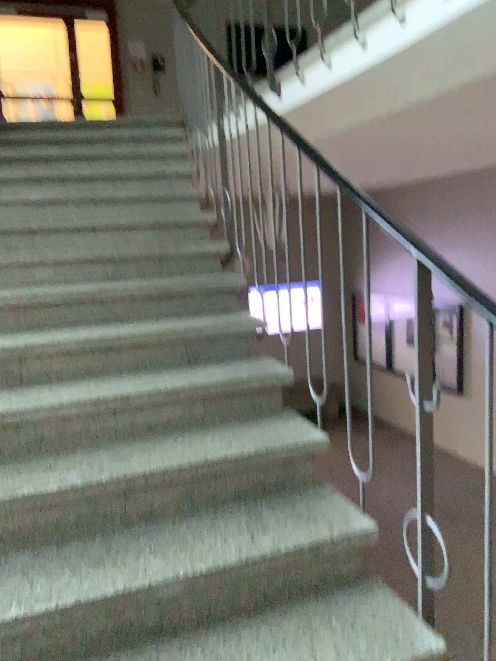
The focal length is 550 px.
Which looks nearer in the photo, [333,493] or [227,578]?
[227,578]

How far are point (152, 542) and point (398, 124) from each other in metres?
2.64

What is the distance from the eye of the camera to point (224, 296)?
2.69 metres

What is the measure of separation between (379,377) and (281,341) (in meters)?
0.72

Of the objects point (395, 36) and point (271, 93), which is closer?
point (395, 36)

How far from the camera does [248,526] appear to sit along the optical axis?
162 centimetres

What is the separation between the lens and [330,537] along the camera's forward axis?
4.99 ft

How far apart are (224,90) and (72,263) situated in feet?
3.90

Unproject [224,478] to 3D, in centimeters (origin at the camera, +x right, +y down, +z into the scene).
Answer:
(-7, 48, 170)

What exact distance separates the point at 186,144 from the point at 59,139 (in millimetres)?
983

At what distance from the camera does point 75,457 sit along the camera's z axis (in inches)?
71.5

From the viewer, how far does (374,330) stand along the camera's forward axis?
1521 millimetres

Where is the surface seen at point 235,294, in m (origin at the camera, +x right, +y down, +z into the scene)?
(-0.06, -0.14, 2.71)

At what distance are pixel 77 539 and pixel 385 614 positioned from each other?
86 centimetres

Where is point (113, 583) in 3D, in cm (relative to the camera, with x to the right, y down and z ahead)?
(-33, 65, 137)

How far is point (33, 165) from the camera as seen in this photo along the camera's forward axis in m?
3.77

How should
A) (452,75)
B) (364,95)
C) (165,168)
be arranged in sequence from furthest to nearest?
(165,168) → (364,95) → (452,75)

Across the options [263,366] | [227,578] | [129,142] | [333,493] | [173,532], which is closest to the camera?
[227,578]

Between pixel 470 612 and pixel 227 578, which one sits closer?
pixel 227 578

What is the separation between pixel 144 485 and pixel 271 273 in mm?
1078

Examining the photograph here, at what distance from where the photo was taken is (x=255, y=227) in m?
2.46

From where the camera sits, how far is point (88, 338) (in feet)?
7.37

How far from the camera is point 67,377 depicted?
2080 millimetres
